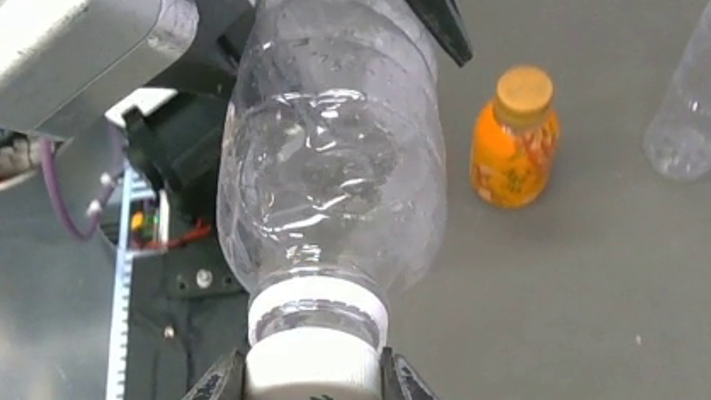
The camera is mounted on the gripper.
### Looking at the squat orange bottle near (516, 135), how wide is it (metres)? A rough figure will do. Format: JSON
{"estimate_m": 0.06}

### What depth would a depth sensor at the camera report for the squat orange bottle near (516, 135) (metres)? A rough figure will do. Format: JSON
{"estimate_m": 0.48}

